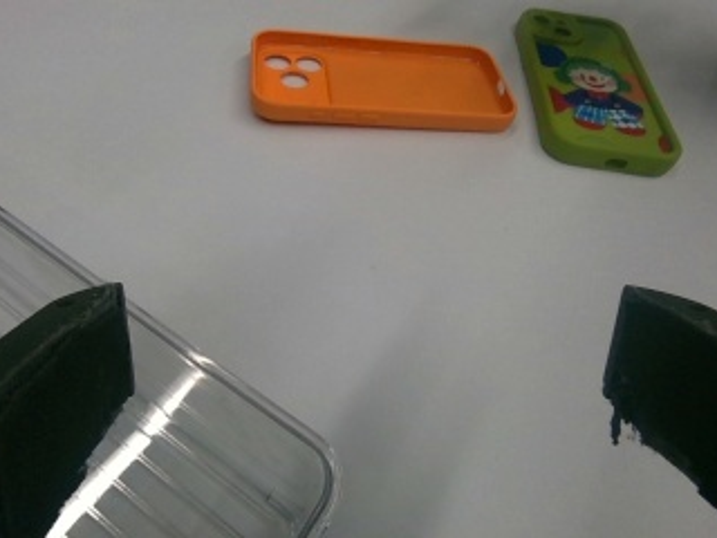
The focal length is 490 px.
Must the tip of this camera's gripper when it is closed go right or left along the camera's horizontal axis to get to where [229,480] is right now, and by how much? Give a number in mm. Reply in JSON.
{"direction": "left", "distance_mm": 45}

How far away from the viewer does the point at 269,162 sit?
0.245 metres

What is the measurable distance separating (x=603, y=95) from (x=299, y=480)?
279 millimetres

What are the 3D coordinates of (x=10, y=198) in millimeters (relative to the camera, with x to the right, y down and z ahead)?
(-159, -32, 208)

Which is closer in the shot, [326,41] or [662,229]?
[662,229]

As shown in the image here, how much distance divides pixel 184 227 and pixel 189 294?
3.6cm

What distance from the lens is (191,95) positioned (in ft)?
0.879

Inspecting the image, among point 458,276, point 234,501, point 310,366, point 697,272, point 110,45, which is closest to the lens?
point 234,501

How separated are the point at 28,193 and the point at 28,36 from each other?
13.6 cm

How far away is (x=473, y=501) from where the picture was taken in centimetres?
16.5

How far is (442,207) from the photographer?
0.244 meters

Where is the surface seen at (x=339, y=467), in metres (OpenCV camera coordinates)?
(-0.007, 0.067, 0.165)

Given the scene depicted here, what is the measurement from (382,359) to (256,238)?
77 mm

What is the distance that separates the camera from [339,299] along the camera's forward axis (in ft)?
0.667

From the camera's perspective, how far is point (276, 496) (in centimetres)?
15.6

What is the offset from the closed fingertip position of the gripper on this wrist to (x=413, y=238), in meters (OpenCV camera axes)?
(0.023, -0.020, 0.116)

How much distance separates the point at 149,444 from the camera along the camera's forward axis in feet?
0.520

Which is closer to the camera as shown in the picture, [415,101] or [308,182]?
[308,182]

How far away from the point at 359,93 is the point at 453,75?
67 mm

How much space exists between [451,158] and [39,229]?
0.205m

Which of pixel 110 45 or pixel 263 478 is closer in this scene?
pixel 263 478

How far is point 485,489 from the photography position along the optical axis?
0.168m

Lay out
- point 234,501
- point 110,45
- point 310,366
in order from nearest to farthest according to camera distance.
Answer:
point 234,501 → point 310,366 → point 110,45

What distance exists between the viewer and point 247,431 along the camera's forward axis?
167mm

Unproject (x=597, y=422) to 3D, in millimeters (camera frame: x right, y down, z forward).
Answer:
(89, 58, 189)

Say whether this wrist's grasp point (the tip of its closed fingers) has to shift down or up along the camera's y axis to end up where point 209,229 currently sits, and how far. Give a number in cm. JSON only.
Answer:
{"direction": "up", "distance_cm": 2.4}

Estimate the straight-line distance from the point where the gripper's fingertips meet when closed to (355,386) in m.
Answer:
0.079
